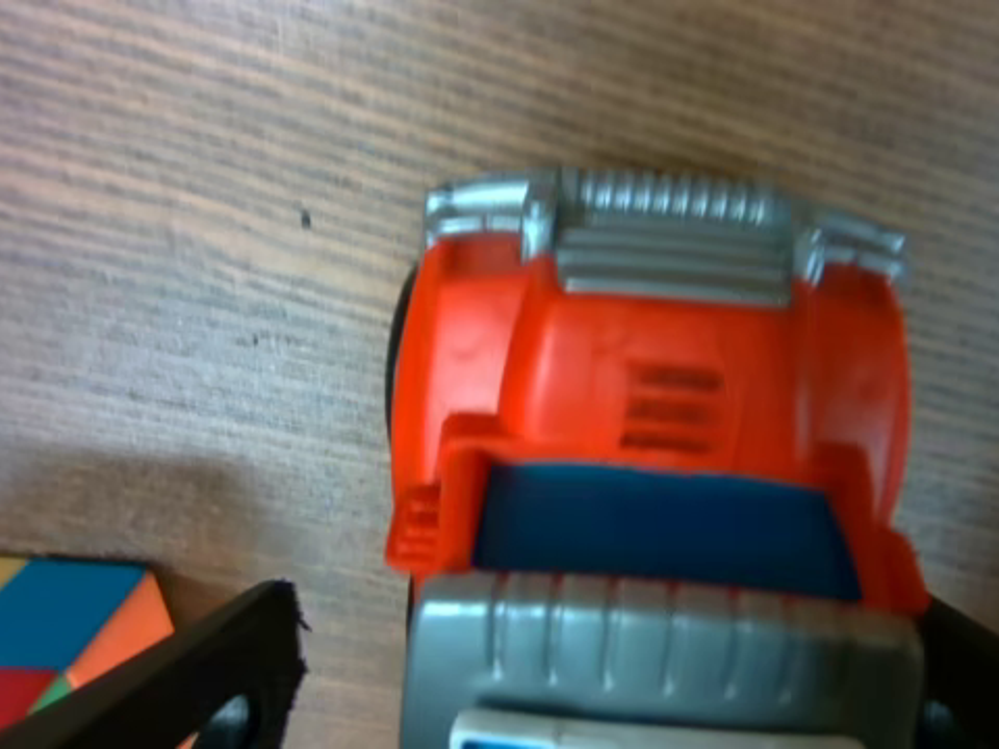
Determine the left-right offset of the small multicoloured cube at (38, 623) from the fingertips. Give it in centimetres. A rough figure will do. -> 10 cm left.
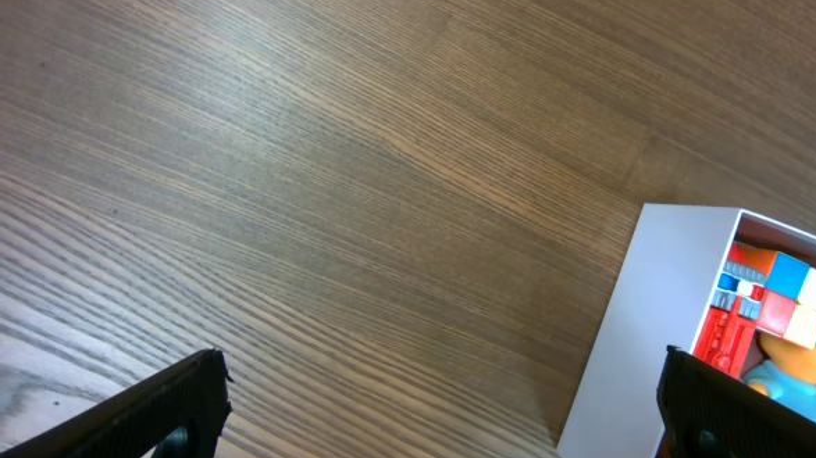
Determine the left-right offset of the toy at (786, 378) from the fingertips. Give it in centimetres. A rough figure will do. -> 24 cm right.
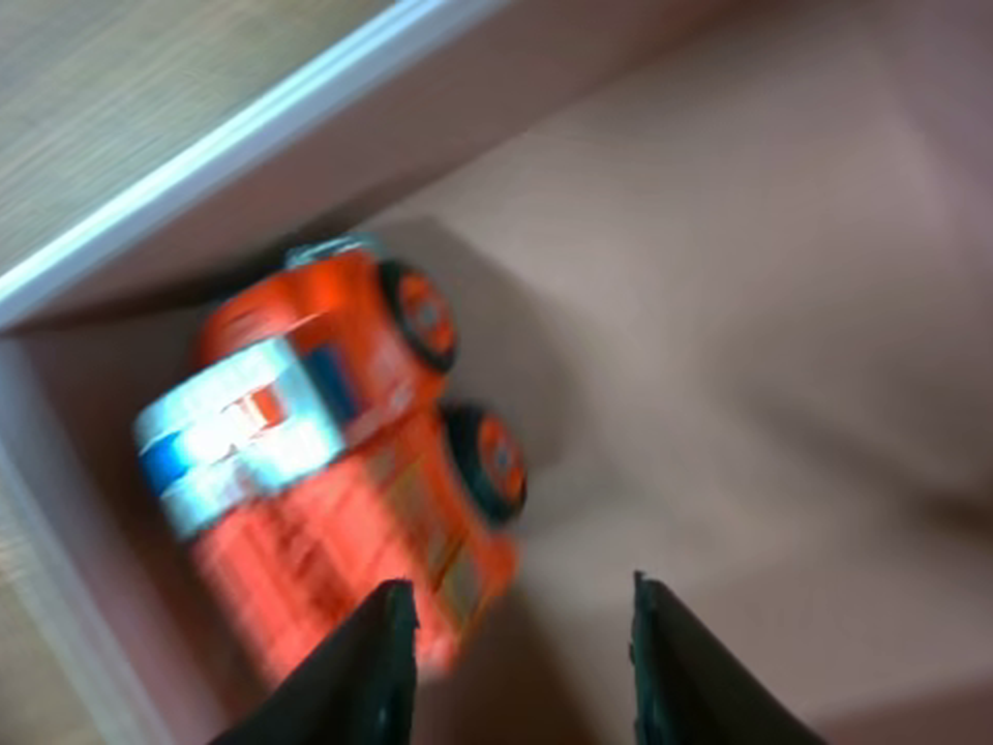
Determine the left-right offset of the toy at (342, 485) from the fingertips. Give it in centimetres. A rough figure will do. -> 4 cm left.
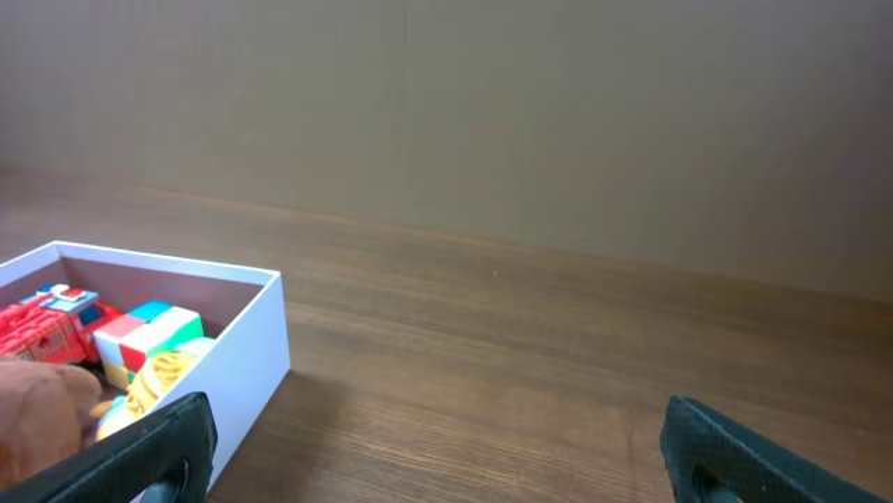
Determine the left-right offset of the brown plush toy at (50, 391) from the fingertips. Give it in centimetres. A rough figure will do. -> 21 cm left.
